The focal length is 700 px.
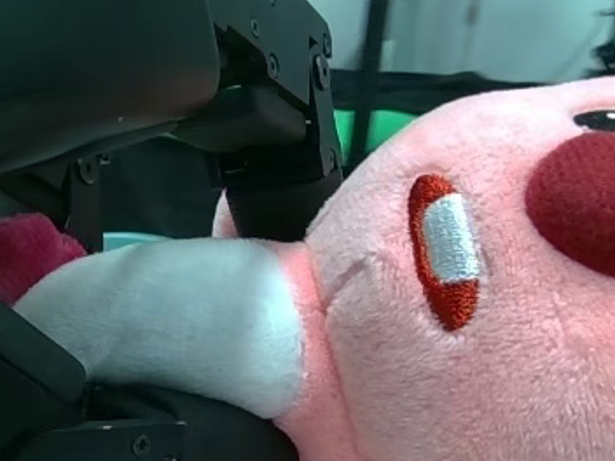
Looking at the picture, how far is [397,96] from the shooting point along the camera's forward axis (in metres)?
1.192

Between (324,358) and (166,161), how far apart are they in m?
0.889

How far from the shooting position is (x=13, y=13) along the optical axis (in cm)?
6.4

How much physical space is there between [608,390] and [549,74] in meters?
1.371

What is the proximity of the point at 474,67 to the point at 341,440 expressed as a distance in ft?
4.761

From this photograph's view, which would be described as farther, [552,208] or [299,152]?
[299,152]

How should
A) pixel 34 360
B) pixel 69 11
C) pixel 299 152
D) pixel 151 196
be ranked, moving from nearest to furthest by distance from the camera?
pixel 69 11 → pixel 34 360 → pixel 299 152 → pixel 151 196

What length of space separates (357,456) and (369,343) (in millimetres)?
19

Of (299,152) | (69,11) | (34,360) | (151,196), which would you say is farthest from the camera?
(151,196)

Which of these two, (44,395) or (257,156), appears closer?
(44,395)

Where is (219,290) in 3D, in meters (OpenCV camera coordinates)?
(-0.014, 0.010, 0.111)

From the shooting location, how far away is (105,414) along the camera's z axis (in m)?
0.100

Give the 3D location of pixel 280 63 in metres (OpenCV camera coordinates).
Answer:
(-0.005, -0.030, 0.128)

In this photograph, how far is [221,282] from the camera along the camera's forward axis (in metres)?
0.112

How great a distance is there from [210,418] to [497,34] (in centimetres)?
143.6

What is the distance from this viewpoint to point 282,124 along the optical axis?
0.134 metres

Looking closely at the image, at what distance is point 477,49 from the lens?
4.808 ft

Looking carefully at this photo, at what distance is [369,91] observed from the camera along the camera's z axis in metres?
0.882

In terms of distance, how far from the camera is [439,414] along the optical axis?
10.0 cm

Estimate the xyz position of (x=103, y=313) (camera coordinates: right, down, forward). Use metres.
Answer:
(-0.032, 0.013, 0.106)

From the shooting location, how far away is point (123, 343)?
105mm

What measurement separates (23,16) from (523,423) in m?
0.078

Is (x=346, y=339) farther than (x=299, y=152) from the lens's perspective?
No
